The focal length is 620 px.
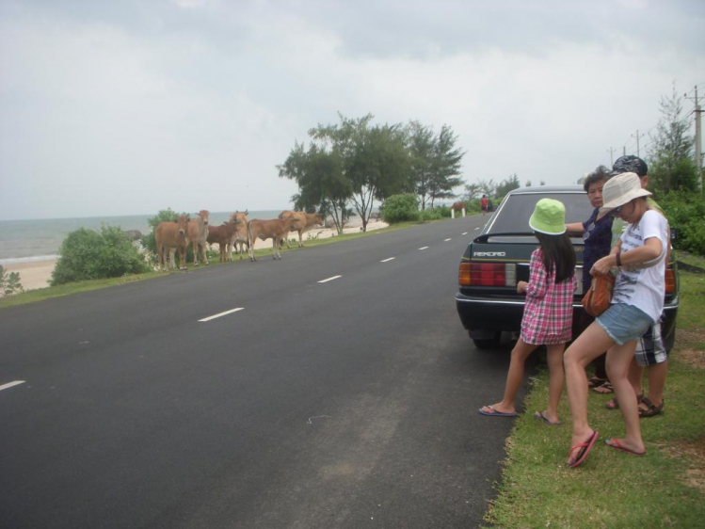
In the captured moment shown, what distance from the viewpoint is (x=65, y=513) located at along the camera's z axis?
369cm

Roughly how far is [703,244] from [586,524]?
13593mm

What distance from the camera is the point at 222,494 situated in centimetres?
385

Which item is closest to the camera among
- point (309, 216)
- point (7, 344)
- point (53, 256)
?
point (7, 344)

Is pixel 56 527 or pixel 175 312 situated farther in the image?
pixel 175 312

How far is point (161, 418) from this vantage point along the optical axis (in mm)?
5247

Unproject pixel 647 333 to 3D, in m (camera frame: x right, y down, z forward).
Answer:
(2.15, 0.50, 4.53)

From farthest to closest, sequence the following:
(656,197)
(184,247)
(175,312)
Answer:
(656,197) → (184,247) → (175,312)

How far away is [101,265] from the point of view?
19209mm

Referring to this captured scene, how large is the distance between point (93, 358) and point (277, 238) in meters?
16.2

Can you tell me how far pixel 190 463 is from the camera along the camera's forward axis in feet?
14.2

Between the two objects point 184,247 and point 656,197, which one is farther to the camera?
point 656,197

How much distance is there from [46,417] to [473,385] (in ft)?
12.6

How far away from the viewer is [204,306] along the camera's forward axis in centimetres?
1114

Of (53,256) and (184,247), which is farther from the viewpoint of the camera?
(53,256)

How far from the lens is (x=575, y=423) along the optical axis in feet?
13.5

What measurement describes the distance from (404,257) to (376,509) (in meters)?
15.3

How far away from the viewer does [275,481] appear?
4.02 meters

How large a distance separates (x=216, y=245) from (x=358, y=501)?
3508 centimetres

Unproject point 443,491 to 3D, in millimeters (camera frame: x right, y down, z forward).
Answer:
(555, 1383, 3775)

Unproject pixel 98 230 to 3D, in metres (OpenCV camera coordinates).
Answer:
(-9.37, -1.27, 22.88)

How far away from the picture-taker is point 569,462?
3.99 m

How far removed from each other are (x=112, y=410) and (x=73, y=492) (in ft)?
5.22
